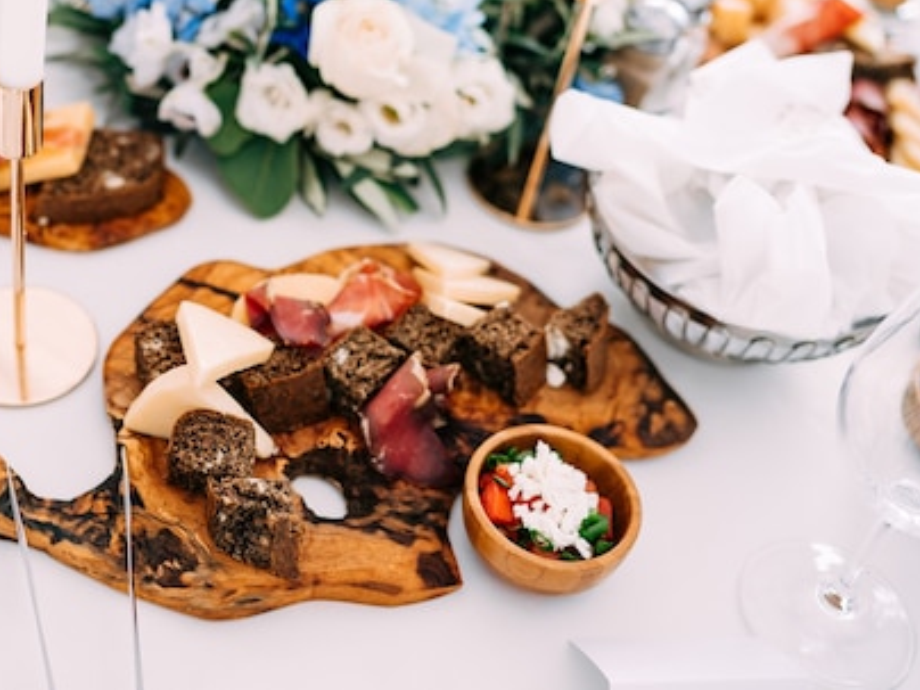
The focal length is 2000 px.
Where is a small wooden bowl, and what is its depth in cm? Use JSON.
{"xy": [536, 563], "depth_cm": 91.5}
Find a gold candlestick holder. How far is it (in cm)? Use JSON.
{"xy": [19, 315], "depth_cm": 99.1}
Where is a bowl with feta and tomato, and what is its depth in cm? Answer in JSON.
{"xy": [549, 508], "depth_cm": 93.9}
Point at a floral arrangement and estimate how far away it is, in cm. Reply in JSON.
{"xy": [288, 14], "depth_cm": 111.7}
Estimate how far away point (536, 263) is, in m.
1.13
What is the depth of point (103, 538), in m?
0.94
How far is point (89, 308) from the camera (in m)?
1.06
